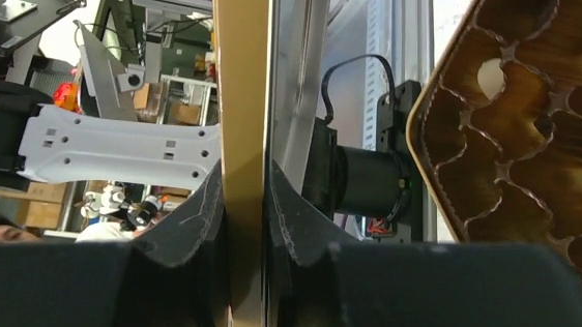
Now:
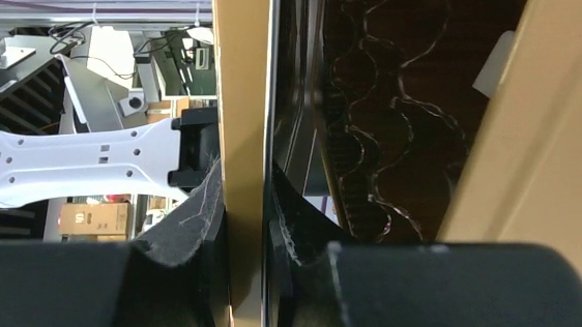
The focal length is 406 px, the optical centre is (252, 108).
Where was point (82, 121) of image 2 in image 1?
[91, 94]
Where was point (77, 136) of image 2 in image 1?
[138, 125]
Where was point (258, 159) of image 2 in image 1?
moved
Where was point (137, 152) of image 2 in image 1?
[205, 154]
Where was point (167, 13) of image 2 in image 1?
out of view
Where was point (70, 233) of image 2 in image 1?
[2, 194]
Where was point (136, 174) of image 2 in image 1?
[202, 172]
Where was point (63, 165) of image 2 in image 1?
[123, 150]
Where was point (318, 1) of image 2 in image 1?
[449, 47]
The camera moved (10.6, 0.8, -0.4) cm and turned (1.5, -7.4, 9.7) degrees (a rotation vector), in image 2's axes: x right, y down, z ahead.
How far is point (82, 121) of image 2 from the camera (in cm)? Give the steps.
Same point in image 1: (91, 94)
Lens distortion: small
Without the rotation = (91, 94) rotated by (-1.5, 7.4, -9.7) degrees = (150, 127)
Disparity in x = 150 - 82 = 68 px
Pixels from centre = 150 - 252 = -102 px
Depth = (focal length * move right - pixels from centre * move ahead) / disparity = (406 * 10.6 - (-102) * (-0.4)) / 68 = (4303.6 - 40.8) / 68 = 4262.8 / 68 = 62.7 cm
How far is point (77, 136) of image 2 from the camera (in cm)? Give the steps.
Same point in image 1: (138, 125)
Lens distortion: small
Without the rotation = (138, 125) rotated by (-1.5, 7.4, -9.7) degrees = (198, 149)
Disparity in x = 198 - 77 = 121 px
Pixels from centre = 198 - 252 = -54 px
Depth = (focal length * move right - pixels from centre * move ahead) / disparity = (406 * 10.6 - (-54) * (-0.4)) / 121 = (4303.6 - 21.6) / 121 = 4282 / 121 = 35.4 cm
